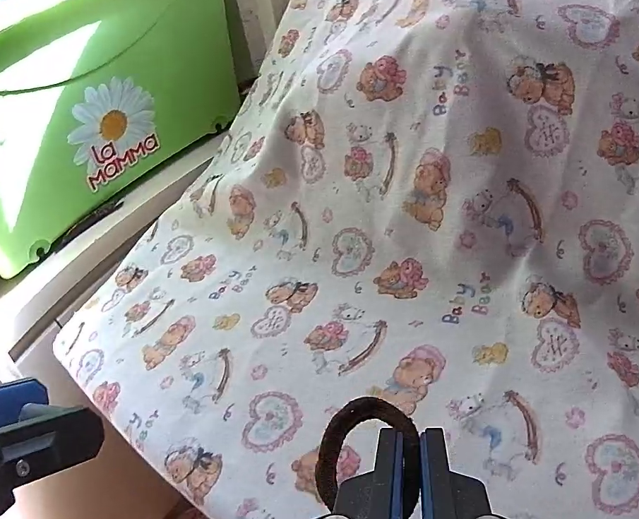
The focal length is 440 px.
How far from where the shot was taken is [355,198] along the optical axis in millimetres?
294

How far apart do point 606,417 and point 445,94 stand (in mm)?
192

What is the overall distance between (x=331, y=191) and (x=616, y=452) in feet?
0.797

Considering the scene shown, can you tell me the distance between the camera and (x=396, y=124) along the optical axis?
261 mm

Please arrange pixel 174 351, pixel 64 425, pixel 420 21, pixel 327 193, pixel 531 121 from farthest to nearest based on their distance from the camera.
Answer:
1. pixel 327 193
2. pixel 174 351
3. pixel 420 21
4. pixel 531 121
5. pixel 64 425

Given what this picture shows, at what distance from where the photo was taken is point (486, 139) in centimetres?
22.2

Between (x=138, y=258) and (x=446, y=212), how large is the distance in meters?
0.275

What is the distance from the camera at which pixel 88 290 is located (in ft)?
1.412

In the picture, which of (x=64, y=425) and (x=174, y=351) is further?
(x=174, y=351)

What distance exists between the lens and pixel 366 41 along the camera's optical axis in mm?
270

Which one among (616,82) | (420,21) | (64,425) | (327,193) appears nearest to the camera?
(64,425)

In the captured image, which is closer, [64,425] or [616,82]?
[64,425]

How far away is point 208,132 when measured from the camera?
56.3cm

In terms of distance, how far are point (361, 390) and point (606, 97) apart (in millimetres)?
199

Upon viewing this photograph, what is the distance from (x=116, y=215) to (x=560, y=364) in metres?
0.454

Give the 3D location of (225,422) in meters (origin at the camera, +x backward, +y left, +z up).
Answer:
(-0.216, 0.053, -0.084)

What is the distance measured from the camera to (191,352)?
0.269 metres

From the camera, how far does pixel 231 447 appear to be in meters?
0.203

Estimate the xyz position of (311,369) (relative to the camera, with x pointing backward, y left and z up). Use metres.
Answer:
(-0.232, 0.005, -0.059)

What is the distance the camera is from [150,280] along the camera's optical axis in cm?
35.3

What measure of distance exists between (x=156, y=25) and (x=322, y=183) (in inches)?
12.96

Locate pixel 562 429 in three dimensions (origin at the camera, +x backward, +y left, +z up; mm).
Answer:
(-160, -107, -75)

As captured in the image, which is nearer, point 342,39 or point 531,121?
point 531,121
